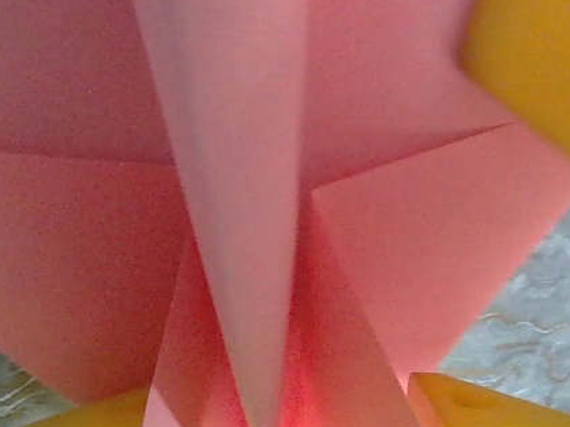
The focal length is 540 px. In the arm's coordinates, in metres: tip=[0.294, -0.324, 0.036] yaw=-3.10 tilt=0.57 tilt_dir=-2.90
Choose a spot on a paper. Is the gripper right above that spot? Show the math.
Paper: at (259, 52)
Spot straight below the gripper: (303, 404)
Offset right in the image ≈ -0.002 m
Offset up in the image ≈ 0.059 m
Image right, in the arm's axes = (cos(yaw), sin(yaw)) = (cos(-3.10), sin(-3.10)) = (-0.999, -0.042)
Image up, in the arm's axes = (-sin(yaw), cos(yaw)) = (0.042, -0.999)
Move = offset right × image right + offset up × image up = -0.002 × (-0.999, -0.042) + 0.059 × (0.042, -0.999) = (0.004, -0.059) m
Goal = tip + move = (0.294, -0.324) + (0.004, -0.059) = (0.298, -0.383) m
Length of the move = √(0.004² + (-0.059)²) = 0.059 m
Lined up (within 0.02 m)? 0.059 ≥ 0.02, so no
